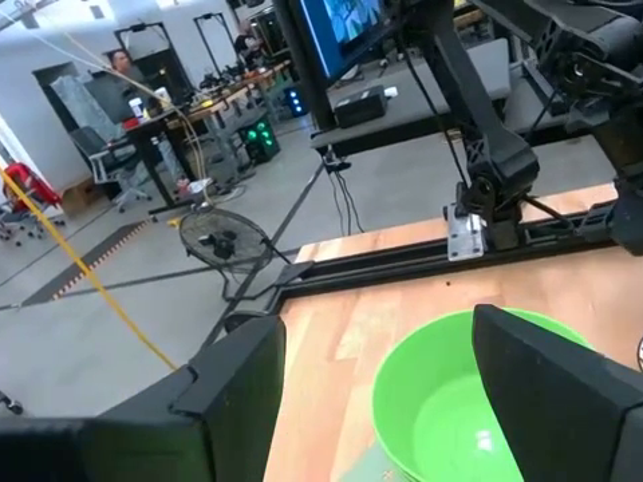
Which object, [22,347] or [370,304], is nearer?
[370,304]

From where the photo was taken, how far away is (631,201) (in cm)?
40.7

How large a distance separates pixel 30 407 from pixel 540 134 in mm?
2642

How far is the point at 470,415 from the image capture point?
0.253 metres

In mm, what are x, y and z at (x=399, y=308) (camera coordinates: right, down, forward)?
(111, 95, 607)

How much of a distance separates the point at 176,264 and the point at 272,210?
84.2cm

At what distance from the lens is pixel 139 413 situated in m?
0.059

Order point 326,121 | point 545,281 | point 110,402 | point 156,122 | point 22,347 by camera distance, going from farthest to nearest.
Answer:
point 156,122 > point 22,347 > point 110,402 > point 326,121 > point 545,281

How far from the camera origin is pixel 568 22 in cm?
39.1

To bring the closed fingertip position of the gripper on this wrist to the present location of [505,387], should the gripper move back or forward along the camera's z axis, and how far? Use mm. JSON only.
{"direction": "back", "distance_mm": 22}

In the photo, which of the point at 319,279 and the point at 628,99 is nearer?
the point at 628,99

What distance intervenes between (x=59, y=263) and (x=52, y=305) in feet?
3.399

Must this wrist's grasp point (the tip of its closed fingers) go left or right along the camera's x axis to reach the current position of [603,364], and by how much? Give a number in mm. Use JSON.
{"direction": "right", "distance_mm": 33}

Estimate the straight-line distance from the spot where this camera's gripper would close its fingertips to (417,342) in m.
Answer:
0.168

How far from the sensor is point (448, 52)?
1.754 feet

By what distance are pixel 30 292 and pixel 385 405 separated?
14.642ft

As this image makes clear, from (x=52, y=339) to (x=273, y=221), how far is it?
5.515ft

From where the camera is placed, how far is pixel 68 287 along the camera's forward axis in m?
3.634

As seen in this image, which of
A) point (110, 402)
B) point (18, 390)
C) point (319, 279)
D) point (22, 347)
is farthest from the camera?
point (22, 347)

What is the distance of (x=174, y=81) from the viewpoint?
4415mm

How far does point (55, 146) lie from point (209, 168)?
2314 millimetres

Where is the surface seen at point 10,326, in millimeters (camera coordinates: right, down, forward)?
(-2398, 657, 3375)

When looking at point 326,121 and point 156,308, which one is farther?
point 156,308

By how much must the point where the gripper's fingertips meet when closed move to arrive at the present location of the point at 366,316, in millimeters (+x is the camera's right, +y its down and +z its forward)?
(51, 88, 508)

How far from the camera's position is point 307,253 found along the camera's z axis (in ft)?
2.713

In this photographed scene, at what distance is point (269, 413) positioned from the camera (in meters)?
0.090

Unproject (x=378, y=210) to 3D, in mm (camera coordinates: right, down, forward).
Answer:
(376, -197, 2846)
